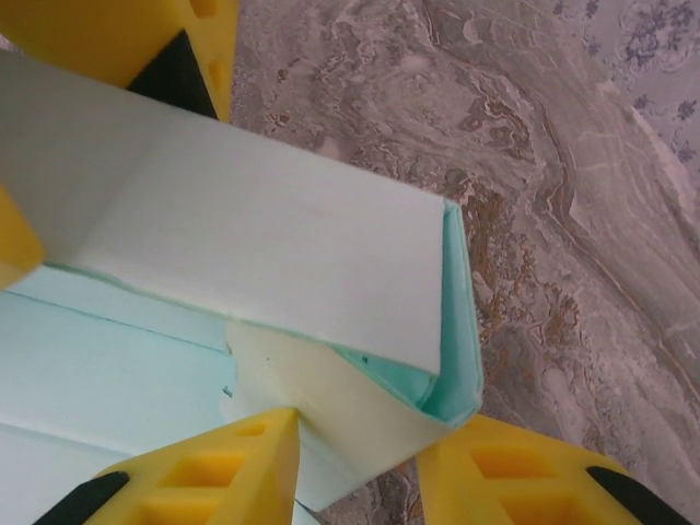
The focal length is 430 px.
Input: Am I right that pixel x=536, y=90 is closer to the camera than pixel x=286, y=291, or not? (Y/N)
Output: N
Input: Check if pixel x=604, y=196 is closer to camera than pixel x=365, y=404. (Y/N)
Output: N
Input: How far is pixel x=156, y=328 from me, looking through this camera?
Output: roughly 6 inches
Input: Using depth, how far is pixel x=286, y=291 from pixel x=156, y=328?
Output: roughly 4 inches
Input: What's the spatial distance between pixel x=667, y=39 and pixel x=536, y=90?
Output: roughly 4 inches
Input: how far apart pixel x=604, y=196 and pixel x=70, y=90
Output: roughly 11 inches
